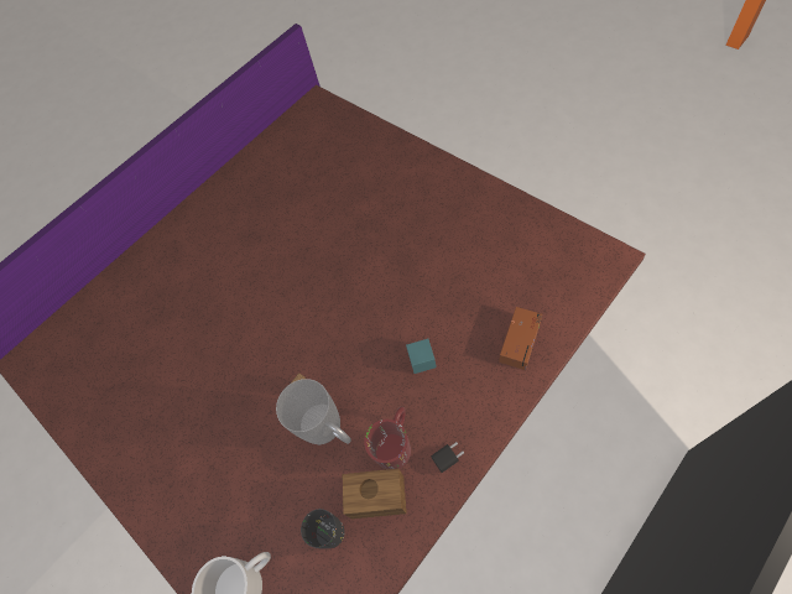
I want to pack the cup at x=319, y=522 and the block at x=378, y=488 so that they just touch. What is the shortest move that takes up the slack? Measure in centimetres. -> 1.4
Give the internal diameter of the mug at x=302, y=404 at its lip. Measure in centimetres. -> 8.9
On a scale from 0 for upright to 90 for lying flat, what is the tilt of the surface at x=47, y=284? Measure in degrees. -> 0
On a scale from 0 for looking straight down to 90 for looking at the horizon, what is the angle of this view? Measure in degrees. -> 30
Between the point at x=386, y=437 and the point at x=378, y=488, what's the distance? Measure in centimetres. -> 10.7
